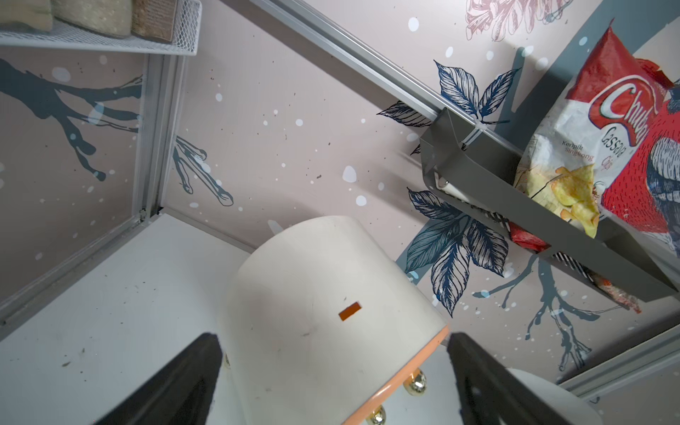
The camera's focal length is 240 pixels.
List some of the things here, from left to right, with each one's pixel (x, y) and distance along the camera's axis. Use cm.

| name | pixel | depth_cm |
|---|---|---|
| white round object | [61, 74] | 26.8 |
| white wire basket | [63, 35] | 16.2 |
| white round object | [321, 325] | 20.7 |
| white round object | [349, 175] | 48.6 |
| gray metal wall shelf | [457, 147] | 27.7 |
| red chip bag | [599, 121] | 28.3 |

